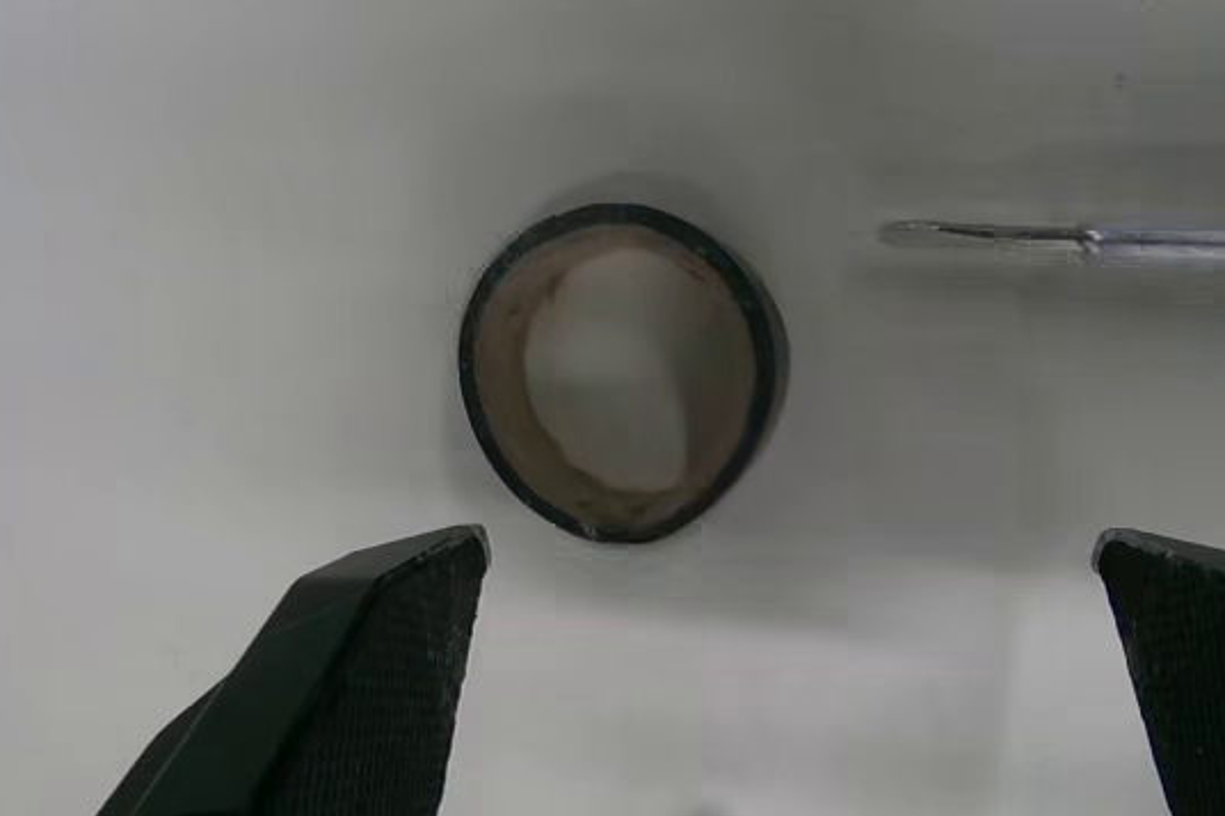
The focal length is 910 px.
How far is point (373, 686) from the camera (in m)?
0.072
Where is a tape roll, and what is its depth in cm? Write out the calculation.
Location: (522, 280)
Edge pixels: (504, 253), (732, 480)
Size in pixels = √((732 − 504)² + (480 − 253)²) = 322 px
Actual size ≈ 4.4 cm
Distance from the camera = focal length × actual size / size in pixels = 910 × 4.4 / 322 = 12.4 cm
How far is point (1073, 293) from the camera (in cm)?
10.9
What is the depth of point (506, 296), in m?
0.124
